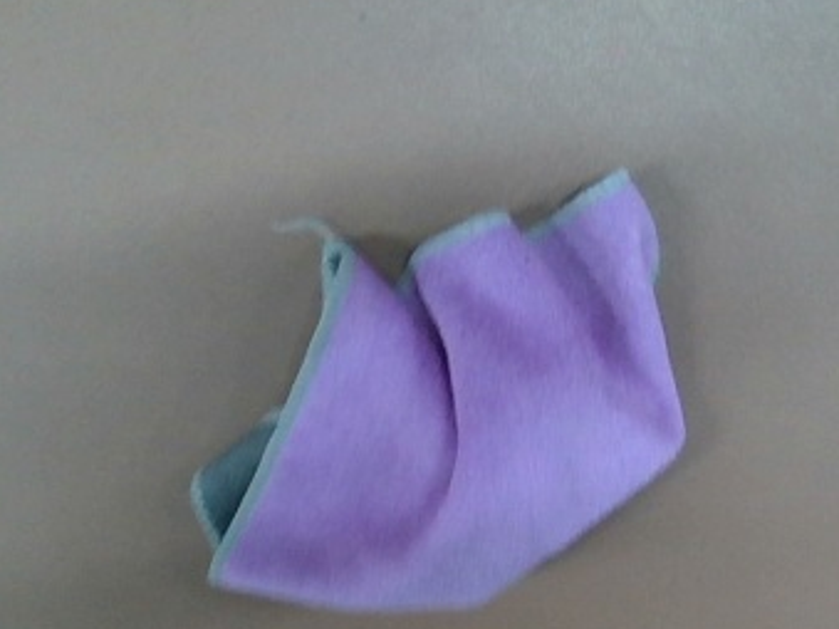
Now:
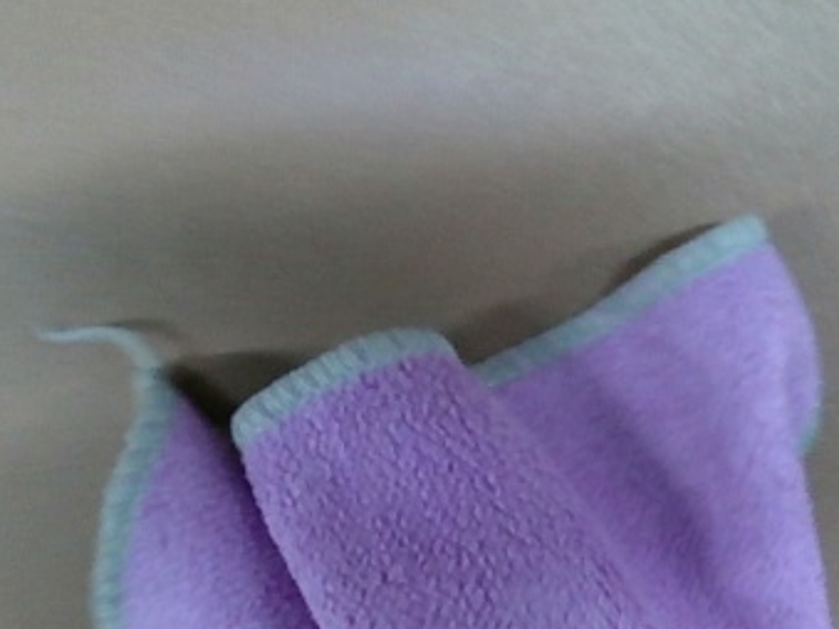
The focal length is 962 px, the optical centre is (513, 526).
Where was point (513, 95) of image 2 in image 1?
[508, 108]
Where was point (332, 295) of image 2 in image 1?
[421, 210]
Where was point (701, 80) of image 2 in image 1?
[598, 99]
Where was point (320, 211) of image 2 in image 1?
[415, 168]
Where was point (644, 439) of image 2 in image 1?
[578, 277]
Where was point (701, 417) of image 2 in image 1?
[605, 265]
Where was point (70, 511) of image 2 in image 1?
[284, 329]
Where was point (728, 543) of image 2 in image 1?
[620, 327]
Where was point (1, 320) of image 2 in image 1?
[254, 228]
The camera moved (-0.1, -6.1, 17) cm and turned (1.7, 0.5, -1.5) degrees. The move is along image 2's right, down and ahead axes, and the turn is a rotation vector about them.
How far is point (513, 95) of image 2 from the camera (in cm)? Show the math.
Match in image 1: (508, 108)
Lens distortion: small
Corrected for the turn = (508, 108) rotated by (-1.7, -0.5, 1.5) degrees = (510, 141)
Shift in y = 141 − 95 = 46 px
Pixels from centre = 141 − 526 = -385 px
Depth = (focal length × move down − pixels from centre × move ahead) ÷ shift = (962 × (-6.1) − (-385) × 17) ÷ 46 = (-5868.2 − (-6545)) ÷ 46 = 676.8 ÷ 46 = 14.7 cm
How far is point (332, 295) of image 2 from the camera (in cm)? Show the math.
Match in image 1: (421, 210)
Lens distortion: small
Corrected for the turn = (421, 210) rotated by (-1.7, -0.5, 1.5) degrees = (421, 239)
Shift in x = 421 − 332 = 89 px
Pixels from centre = 421 − 513 = -92 px
Depth = (focal length × move right − pixels from centre × move ahead) ÷ shift = (962 × (-0.1) − (-92) × 17) ÷ 89 = (-96.2 − (-1564)) ÷ 89 = 1467.8 ÷ 89 = 16.5 cm
